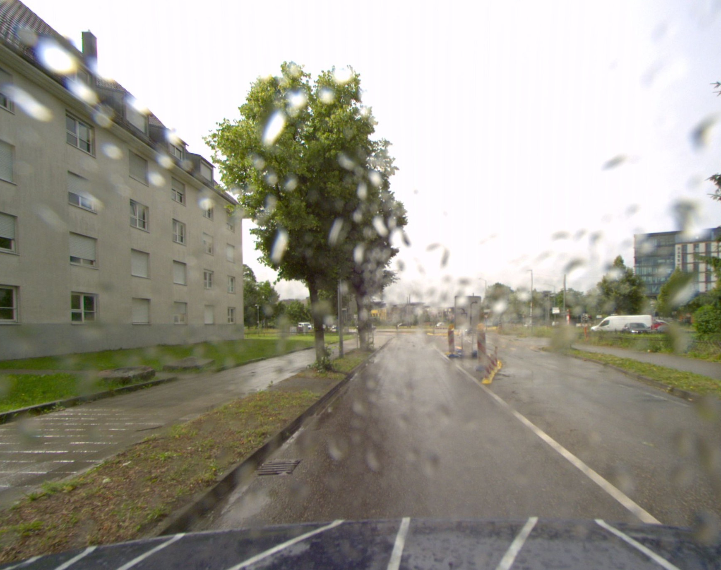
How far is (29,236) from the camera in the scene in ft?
56.3

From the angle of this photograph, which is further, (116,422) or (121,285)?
(121,285)

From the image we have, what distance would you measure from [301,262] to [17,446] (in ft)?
21.8

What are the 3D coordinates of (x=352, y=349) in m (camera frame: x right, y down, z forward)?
(-0.36, 4.25, 24.47)

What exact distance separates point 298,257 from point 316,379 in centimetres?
357

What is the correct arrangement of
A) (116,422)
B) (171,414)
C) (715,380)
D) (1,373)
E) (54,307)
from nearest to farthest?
(116,422) → (171,414) → (715,380) → (1,373) → (54,307)

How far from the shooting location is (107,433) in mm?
5859

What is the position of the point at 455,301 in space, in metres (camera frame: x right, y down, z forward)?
(4.61, 0.82, 17.52)

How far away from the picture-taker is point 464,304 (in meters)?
17.4

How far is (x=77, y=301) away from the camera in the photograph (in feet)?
63.9

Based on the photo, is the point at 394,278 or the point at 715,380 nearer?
the point at 715,380

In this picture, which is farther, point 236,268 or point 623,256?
point 623,256

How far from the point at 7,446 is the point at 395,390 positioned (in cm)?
688

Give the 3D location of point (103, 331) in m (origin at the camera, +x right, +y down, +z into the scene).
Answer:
(-12.49, 2.45, 20.24)

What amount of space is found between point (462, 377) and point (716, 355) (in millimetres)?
9602

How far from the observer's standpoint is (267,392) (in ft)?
29.2

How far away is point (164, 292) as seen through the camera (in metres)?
25.2

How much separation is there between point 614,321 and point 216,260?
147ft

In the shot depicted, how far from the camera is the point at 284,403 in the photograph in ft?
24.9

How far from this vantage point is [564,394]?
26.2ft

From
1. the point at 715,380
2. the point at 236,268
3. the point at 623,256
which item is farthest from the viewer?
the point at 623,256

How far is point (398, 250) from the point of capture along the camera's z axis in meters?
21.1

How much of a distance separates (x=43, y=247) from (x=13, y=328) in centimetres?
359
